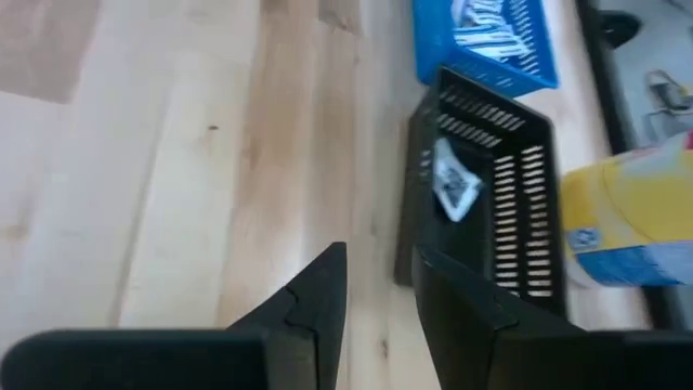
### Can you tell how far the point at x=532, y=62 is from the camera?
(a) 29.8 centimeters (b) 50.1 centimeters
(a) 29.8 centimeters

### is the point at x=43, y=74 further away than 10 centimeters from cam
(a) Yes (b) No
(a) Yes

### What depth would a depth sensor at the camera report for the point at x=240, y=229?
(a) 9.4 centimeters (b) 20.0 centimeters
(b) 20.0 centimeters

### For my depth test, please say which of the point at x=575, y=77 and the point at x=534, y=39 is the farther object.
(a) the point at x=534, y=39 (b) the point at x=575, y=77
(b) the point at x=575, y=77

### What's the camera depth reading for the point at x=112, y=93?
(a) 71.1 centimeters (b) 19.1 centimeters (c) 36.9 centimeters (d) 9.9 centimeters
(b) 19.1 centimeters

